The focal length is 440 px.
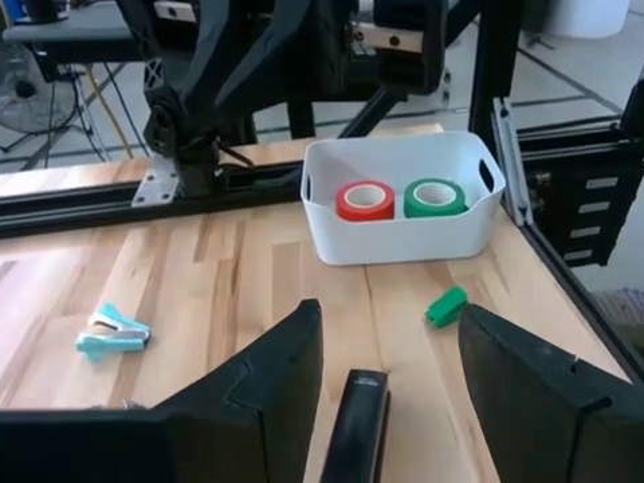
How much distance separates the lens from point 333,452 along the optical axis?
0.254 m

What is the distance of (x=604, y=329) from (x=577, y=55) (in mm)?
3857

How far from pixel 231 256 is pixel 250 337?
121 millimetres

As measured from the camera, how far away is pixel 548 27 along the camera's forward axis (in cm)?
370.1

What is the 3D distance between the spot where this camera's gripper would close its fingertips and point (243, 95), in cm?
14.8

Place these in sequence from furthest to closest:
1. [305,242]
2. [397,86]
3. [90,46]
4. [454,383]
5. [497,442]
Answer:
[90,46]
[305,242]
[454,383]
[397,86]
[497,442]

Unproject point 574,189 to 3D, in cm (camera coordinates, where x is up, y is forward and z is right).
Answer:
(7.4, 59.1, 36.0)

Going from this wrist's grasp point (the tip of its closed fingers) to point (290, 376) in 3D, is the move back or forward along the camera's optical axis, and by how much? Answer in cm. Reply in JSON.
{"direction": "back", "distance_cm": 3.5}

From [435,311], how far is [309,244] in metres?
0.171

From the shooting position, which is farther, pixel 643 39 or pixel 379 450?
pixel 643 39

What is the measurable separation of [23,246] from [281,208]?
1.008 feet

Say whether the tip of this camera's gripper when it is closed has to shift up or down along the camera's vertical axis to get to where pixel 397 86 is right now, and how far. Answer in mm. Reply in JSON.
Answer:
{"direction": "up", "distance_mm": 107}

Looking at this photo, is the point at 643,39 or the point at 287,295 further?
the point at 643,39

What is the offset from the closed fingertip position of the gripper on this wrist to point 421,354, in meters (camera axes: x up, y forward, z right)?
(-0.075, 0.248, 0.066)

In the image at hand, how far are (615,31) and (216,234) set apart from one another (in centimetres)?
445.2

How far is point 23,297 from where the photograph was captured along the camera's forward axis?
1.525 feet

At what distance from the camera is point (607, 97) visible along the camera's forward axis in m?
2.721

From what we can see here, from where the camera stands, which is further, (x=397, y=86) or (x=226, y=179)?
(x=226, y=179)

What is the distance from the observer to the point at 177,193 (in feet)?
1.843

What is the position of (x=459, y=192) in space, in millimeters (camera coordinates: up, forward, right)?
(52, 450, 145)

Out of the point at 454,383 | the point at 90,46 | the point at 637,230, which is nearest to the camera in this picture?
the point at 454,383

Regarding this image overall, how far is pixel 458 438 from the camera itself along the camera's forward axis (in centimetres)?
29.8

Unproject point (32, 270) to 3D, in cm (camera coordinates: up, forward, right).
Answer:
(-3.2, 49.8, -31.8)

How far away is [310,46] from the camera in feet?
0.760

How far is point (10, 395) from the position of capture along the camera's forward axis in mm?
368

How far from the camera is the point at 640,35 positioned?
3.655 m

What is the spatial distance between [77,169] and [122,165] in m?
0.071
